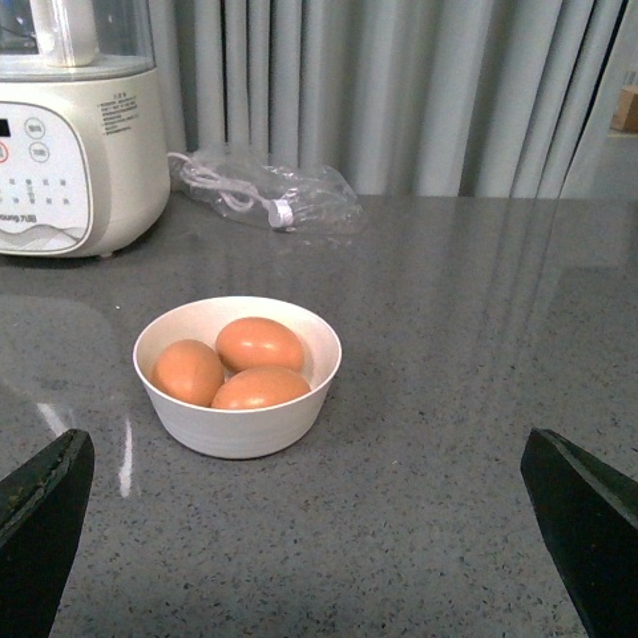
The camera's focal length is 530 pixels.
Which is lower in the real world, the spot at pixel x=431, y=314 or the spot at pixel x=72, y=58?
It's the spot at pixel x=431, y=314.
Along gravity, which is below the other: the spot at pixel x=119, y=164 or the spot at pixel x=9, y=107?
It's the spot at pixel x=119, y=164.
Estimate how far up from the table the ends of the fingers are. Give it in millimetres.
The drop is 144 millimetres.
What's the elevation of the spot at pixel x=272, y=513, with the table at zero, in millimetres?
Its height is 0 millimetres.
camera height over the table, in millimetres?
The camera is at 215 millimetres.
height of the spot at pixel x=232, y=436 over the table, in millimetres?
Its height is 25 millimetres.
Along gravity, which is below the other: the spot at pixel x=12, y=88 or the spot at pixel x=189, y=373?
It's the spot at pixel x=189, y=373.
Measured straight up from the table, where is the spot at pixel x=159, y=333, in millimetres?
Its height is 45 millimetres.
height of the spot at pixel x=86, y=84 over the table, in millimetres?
It's 159 millimetres up.
